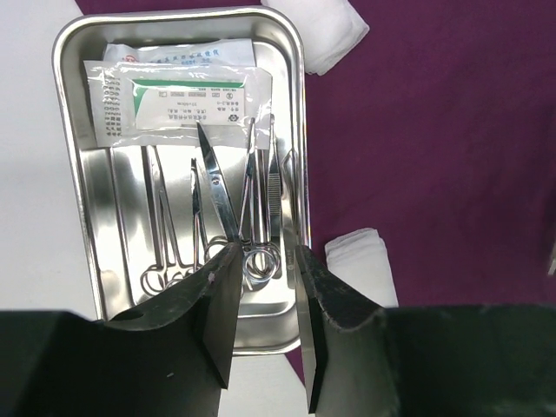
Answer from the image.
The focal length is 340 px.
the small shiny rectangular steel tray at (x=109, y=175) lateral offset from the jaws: Left: 129 mm.
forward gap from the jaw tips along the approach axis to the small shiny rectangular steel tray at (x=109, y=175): 110 mm.
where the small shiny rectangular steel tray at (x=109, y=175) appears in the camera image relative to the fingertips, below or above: Above.
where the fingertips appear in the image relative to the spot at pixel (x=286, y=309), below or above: Above.
